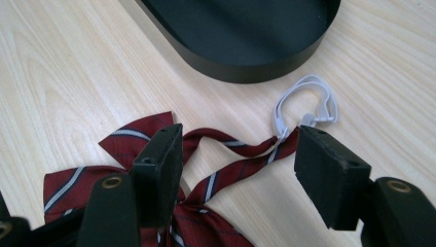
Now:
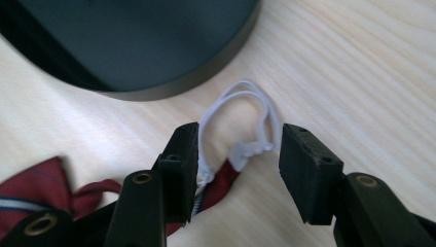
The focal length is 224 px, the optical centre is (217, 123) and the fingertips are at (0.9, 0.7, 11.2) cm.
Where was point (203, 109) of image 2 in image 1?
[280, 93]
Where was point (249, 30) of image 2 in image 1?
[316, 45]
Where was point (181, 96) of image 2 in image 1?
[264, 83]
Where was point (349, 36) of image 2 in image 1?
[385, 58]
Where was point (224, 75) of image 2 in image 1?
[296, 73]
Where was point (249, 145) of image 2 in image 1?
[315, 116]
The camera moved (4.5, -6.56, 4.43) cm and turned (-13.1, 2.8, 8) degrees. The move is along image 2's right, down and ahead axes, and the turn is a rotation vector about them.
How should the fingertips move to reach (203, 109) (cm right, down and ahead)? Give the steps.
In image 1: (280, 93)
Lens distortion: small
With the camera's turn undone = (280, 93) rotated by (13.1, -2.8, -8) degrees = (263, 31)
Shift in y = 31 − 109 = -78 px
Pixels from centre = 31 − 123 = -92 px
Depth = (focal length × move down − pixels from centre × move ahead) / shift = (224 × (-6.56) − (-92) × 4.43) / (-78) = (-1469.44 − (-407.56)) / (-78) = -1061.88 / (-78) = 13.6 cm
Right of the camera = (x − centre x) × depth / focal length = (203 − 217) × 13.6 / 224 = -0.8 cm
Down from the camera = (y − centre y) × depth / focal length = (109 − 123) × 13.6 / 224 = -0.8 cm
Offset = (right, down, depth) − fingertips = (-0.8, -0.8, 13.6) − (0.9, 0.7, 11.2) = (-1.7, -1.5, 2.4) cm
Between the fingers? no
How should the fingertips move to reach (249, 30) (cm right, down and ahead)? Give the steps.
In image 1: (316, 45)
Lens distortion: small
With the camera's turn undone = (316, 45) rotated by (13.1, -2.8, -8) degrees = (298, -30)
Shift in y = -30 − 30 = -60 px
Pixels from centre = -30 − 123 = -153 px
Depth = (focal length × move down − pixels from centre × move ahead) / shift = (224 × (-6.56) − (-153) × 4.43) / (-60) = (-1469.44 − (-677.79)) / (-60) = -791.65 / (-60) = 13.2 cm
Right of the camera = (x − centre x) × depth / focal length = (249 − 217) × 13.2 / 224 = 1.9 cm
Down from the camera = (y − centre y) × depth / focal length = (30 − 123) × 13.2 / 224 = -5.5 cm
Offset = (right, down, depth) − fingertips = (1.9, -5.5, 13.2) − (0.9, 0.7, 11.2) = (1.0, -6.2, 2.0) cm
Between the fingers? no
